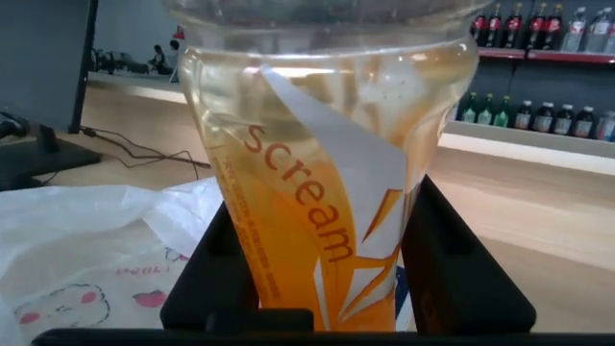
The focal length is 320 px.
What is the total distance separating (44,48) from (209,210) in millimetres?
526

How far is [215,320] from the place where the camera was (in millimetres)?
64

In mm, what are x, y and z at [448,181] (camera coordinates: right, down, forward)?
(231, 6, 509)

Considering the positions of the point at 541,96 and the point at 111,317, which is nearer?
the point at 111,317

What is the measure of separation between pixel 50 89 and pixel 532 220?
87.5 cm

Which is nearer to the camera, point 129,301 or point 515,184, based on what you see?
point 129,301

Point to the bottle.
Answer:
[317, 192]

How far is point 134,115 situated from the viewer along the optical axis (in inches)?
31.75

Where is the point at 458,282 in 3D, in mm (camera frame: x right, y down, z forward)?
(34, 24, 70)

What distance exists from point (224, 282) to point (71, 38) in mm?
686

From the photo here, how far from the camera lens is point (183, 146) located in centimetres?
76.3

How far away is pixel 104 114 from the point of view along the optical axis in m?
0.86

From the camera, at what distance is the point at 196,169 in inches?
27.63

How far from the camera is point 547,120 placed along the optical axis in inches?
61.61

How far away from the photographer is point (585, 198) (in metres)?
0.43

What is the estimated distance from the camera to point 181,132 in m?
0.75

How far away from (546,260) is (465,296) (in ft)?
1.69
